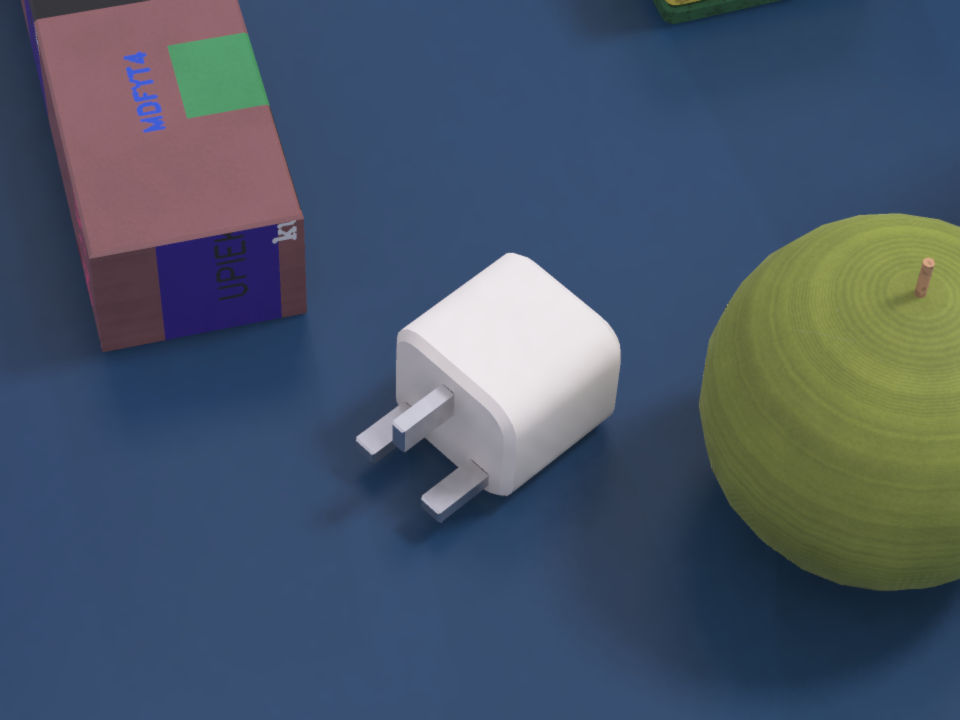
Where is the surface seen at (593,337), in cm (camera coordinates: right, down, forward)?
(2.6, -0.5, 56.7)

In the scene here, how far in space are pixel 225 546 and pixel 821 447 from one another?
14.0 centimetres

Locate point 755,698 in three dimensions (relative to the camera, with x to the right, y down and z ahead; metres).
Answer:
(0.060, 0.074, 0.552)

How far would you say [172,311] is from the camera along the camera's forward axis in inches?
23.47

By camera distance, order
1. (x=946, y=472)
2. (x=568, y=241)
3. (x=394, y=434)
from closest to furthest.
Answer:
(x=946, y=472), (x=394, y=434), (x=568, y=241)

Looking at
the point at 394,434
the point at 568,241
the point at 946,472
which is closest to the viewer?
the point at 946,472

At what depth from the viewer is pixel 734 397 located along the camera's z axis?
533 mm

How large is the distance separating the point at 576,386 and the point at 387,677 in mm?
77

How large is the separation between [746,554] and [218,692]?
0.124 meters

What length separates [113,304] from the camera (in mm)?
588

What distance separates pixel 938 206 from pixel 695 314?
0.073m

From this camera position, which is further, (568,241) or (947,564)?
(568,241)

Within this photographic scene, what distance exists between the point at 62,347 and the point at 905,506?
0.208 metres

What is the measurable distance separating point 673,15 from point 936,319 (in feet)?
0.584

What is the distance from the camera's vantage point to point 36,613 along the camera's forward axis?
55.8 cm

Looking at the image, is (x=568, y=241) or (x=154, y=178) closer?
(x=154, y=178)

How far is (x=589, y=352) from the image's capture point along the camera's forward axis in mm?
565

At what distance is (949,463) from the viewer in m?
0.515

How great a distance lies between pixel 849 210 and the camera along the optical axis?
0.637 metres

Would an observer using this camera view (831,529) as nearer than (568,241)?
Yes

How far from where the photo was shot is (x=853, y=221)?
1.796 feet

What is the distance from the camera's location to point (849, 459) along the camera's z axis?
1.695ft

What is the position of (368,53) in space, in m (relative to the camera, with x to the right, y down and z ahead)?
(-0.029, -0.081, 0.664)
